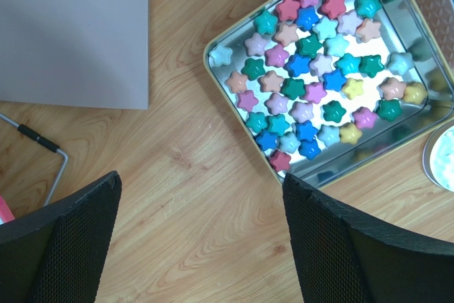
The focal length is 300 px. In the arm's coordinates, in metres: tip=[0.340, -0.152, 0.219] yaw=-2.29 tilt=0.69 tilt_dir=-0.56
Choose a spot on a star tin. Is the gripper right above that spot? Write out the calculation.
Star tin: at (452, 95)
Going straight down, the gripper lands at: (226, 120)
Gap right in the image ≈ 0.211 m
Gap up in the image ≈ 0.035 m
Image right, in the arm's axes = (cos(yaw), sin(yaw)) = (cos(-2.29), sin(-2.29)) = (-0.659, -0.752)
Image up, in the arm's axes = (-sin(yaw), cos(yaw)) = (0.752, -0.659)
Move = gap right · image right + gap up · image up = 0.211 · (-0.659, -0.752) + 0.035 · (0.752, -0.659) = (-0.113, -0.182) m
Target = tip + move = (0.340, -0.152) + (-0.113, -0.182) = (0.227, -0.334) m
Distance to move = √((-0.113)² + (-0.182)²) = 0.214 m
Lined up (within 0.02 m)? 0.214 ≥ 0.02, so no
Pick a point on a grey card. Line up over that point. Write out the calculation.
Grey card: at (55, 35)
Going straight down, the gripper lands at: (226, 120)
Gap right in the image ≈ -0.191 m
Gap up in the image ≈ 0.093 m
Image right, in the arm's axes = (cos(yaw), sin(yaw)) = (cos(-2.29), sin(-2.29)) = (-0.659, -0.752)
Image up, in the arm's axes = (-sin(yaw), cos(yaw)) = (0.752, -0.659)
Move = gap right · image right + gap up · image up = -0.191 · (-0.659, -0.752) + 0.093 · (0.752, -0.659) = (0.196, 0.082) m
Target = tip + move = (0.340, -0.152) + (0.196, 0.082) = (0.536, -0.070) m
Distance to move = √(0.196² + 0.082²) = 0.212 m
Already lined up (within 0.02 m)? 0.212 ≥ 0.02, so no
